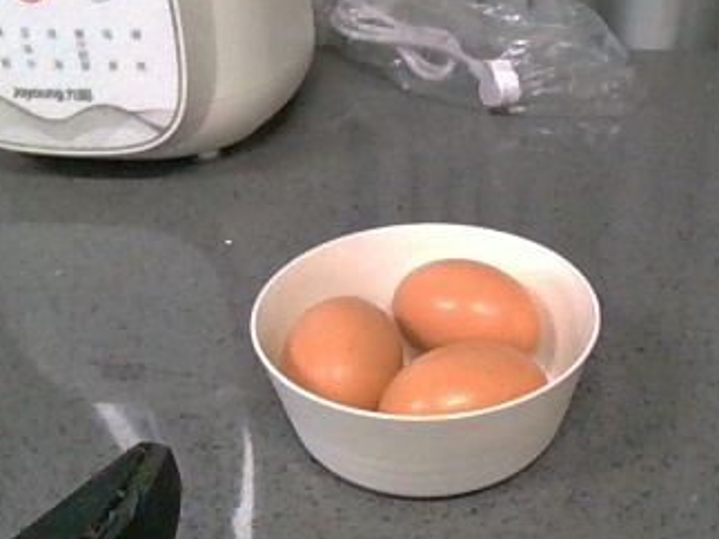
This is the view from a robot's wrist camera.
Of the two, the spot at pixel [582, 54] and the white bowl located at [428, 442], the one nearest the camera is the white bowl located at [428, 442].
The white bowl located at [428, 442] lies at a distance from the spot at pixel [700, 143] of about 14.2 inches.
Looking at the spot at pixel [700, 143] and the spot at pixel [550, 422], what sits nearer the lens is the spot at pixel [550, 422].
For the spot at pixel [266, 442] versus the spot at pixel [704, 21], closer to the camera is the spot at pixel [266, 442].
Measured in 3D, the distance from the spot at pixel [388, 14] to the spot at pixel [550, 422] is 18.8 inches.
